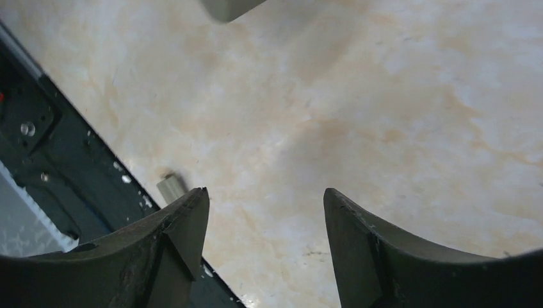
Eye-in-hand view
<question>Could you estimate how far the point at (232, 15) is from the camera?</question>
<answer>approximately 15.2 cm</answer>
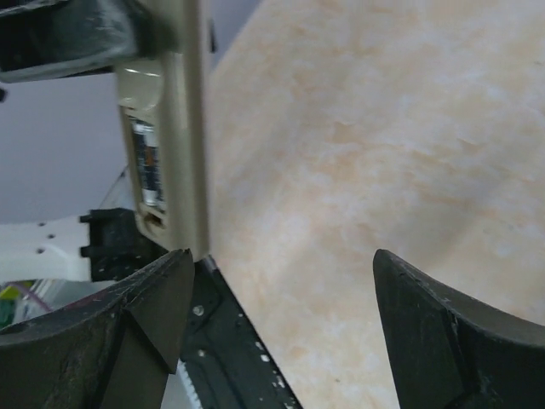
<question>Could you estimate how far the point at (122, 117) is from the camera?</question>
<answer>approximately 16.4 cm</answer>
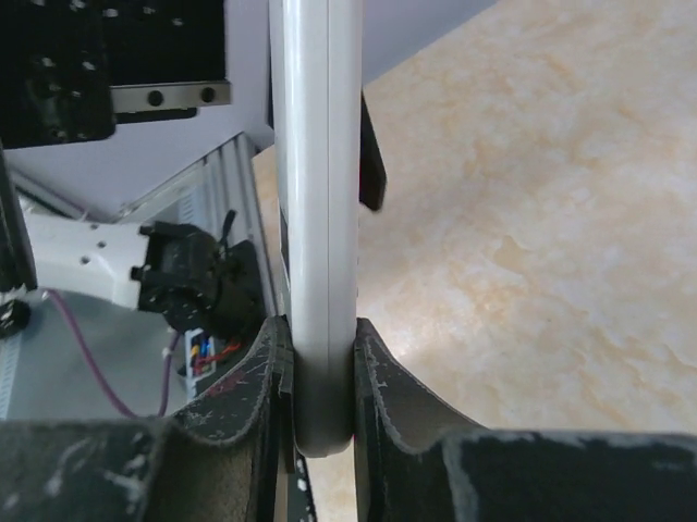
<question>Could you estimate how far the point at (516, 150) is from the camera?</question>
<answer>approximately 46.8 cm</answer>
